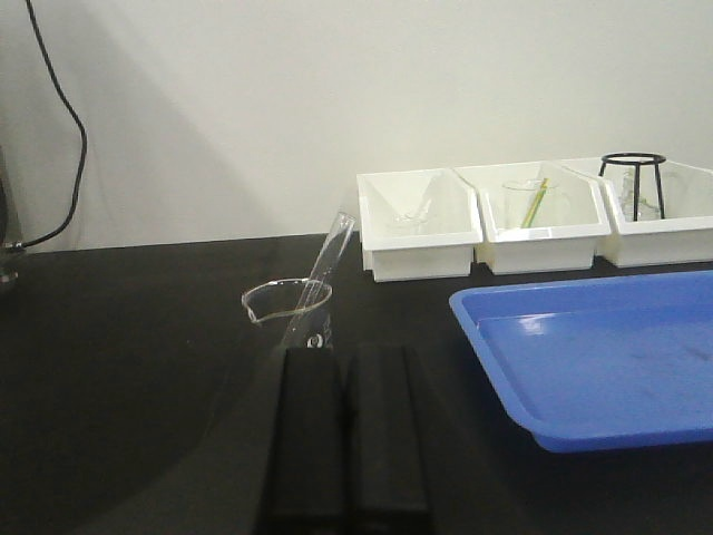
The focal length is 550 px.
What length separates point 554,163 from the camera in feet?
2.860

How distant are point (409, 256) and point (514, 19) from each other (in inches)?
17.75

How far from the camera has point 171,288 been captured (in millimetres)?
775

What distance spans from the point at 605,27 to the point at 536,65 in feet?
0.390

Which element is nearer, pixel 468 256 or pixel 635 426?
pixel 635 426

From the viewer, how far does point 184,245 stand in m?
0.969

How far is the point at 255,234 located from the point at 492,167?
0.426 meters

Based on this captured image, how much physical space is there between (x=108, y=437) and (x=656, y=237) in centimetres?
66.0

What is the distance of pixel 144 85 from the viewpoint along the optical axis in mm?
920

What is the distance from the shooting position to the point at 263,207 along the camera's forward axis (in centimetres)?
97.7

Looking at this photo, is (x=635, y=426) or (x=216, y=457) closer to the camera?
(x=216, y=457)

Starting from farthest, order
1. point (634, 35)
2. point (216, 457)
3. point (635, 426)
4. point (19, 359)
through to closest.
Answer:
point (634, 35), point (19, 359), point (635, 426), point (216, 457)

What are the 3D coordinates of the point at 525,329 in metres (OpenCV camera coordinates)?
(0.195, 0.087, 0.570)

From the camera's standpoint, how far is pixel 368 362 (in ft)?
0.335

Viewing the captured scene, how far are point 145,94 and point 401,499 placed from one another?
0.957 m

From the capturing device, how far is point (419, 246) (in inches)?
27.32

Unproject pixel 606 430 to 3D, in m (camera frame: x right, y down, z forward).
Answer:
(0.180, 0.123, 0.367)

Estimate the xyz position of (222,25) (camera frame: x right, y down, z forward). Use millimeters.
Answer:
(-184, -356, 890)

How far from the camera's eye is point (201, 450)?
0.081 m

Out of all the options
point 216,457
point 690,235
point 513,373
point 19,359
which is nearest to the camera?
point 216,457

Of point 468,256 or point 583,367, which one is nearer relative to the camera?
point 583,367

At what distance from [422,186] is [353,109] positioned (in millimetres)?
175

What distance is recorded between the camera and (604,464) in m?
0.381
